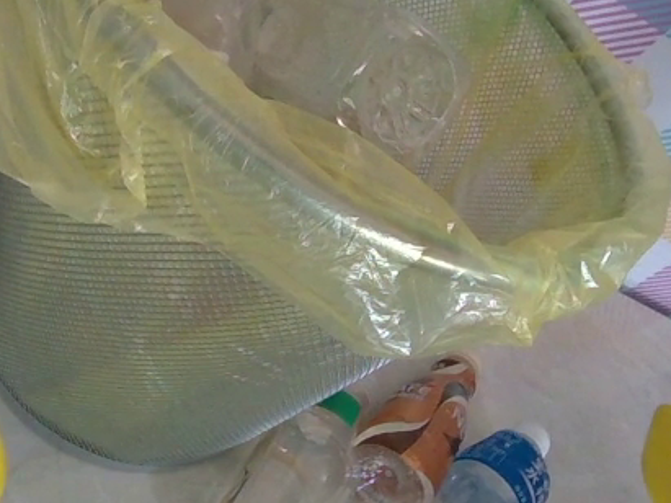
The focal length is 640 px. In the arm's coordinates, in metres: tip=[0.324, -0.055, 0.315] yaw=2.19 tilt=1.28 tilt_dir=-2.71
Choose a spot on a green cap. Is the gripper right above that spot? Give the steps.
Green cap: pixel (350, 404)
Where the gripper would land: below the picture
Gap right in the picture ~ 0.173 m
Gap up in the picture ~ 0.151 m
Picture right, in the arm's axes = (cos(yaw), sin(yaw)) = (cos(2.19), sin(2.19)) = (-0.580, 0.814)
Picture up, in the arm's axes = (-sin(yaw), cos(yaw)) = (-0.814, -0.580)
Move = gap right * picture right + gap up * picture up = 0.173 * (-0.580, 0.814) + 0.151 * (-0.814, -0.580) = (-0.223, 0.053) m
Target = tip + move = (0.324, -0.055) + (-0.223, 0.053) = (0.101, -0.002) m
Distance to move = sqrt((-0.223)**2 + 0.053**2) = 0.229 m
Lined up (within 0.02 m)? 0.229 >= 0.02, so no
